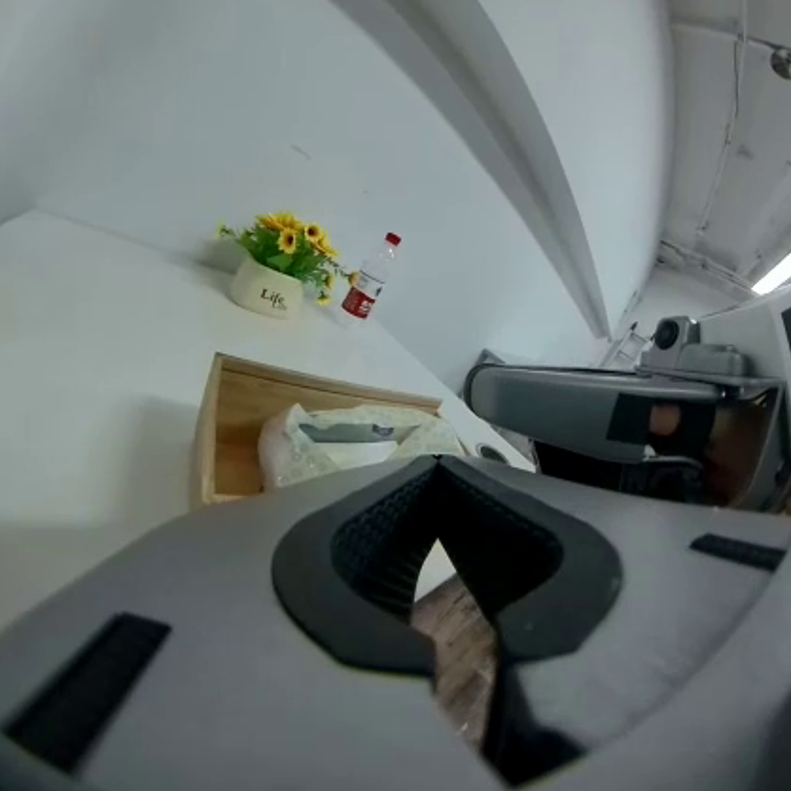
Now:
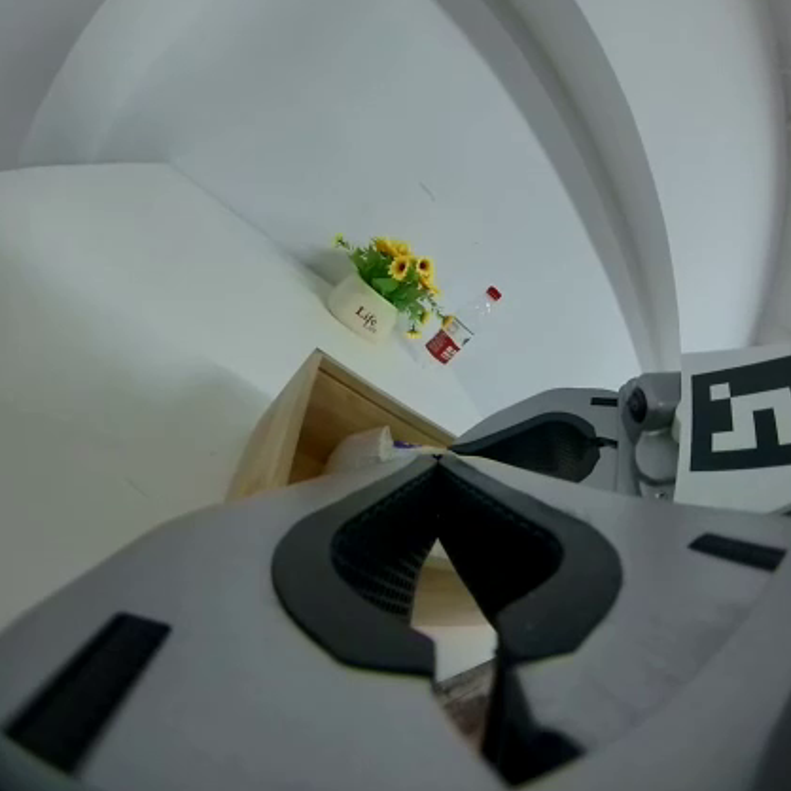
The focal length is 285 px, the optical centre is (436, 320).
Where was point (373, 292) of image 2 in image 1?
[271, 271]
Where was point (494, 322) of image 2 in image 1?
[401, 266]
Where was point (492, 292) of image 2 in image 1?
[391, 238]
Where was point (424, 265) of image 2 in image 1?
[313, 232]
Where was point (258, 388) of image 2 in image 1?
[181, 402]
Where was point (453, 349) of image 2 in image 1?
[368, 301]
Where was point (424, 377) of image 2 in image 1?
[349, 337]
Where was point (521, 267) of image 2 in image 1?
[415, 206]
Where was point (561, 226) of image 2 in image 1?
[448, 157]
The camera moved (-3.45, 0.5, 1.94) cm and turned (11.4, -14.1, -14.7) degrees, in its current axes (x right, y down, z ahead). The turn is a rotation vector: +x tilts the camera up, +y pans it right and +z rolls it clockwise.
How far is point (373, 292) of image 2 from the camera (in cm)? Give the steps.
Match in image 1: (271, 271)
Lens distortion: too large to triangulate
Depth ≈ 45.5 cm
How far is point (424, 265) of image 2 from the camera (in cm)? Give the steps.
Match in image 1: (313, 232)
Lens distortion: too large to triangulate
Depth ≈ 45.0 cm
